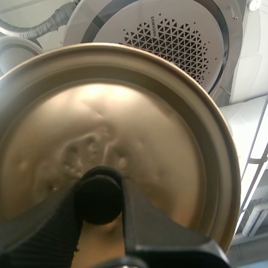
(1) Answer this for the image: the spot at (250, 203) closer to the camera than the spot at (202, 7)?
Solution: Nope
(2) Can you tell me which is farther away, the spot at (262, 18) or the spot at (132, 45)?
Solution: The farther one is the spot at (262, 18).
(3) How far is the spot at (256, 241) from where the picture was taken? Report lengths in millimetres.
Solution: I'd estimate 4822 millimeters.
(4) How far does the spot at (50, 46) lie from the point of view of this shot? Report lengths in millimetres.
Solution: Close to 1179 millimeters.
